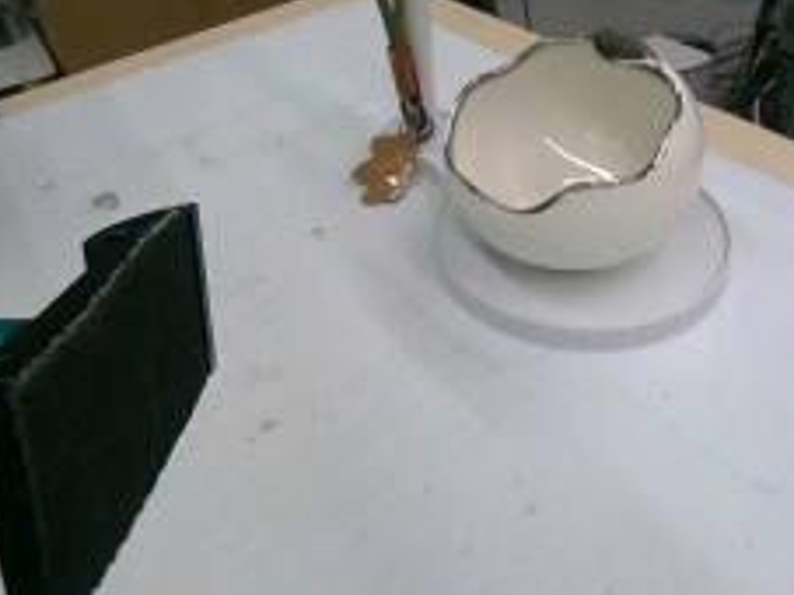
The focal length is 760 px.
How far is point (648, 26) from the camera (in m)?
2.21
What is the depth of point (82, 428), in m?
0.07
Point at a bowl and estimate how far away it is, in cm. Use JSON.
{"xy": [575, 152], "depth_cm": 42.9}
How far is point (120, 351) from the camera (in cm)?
7.5
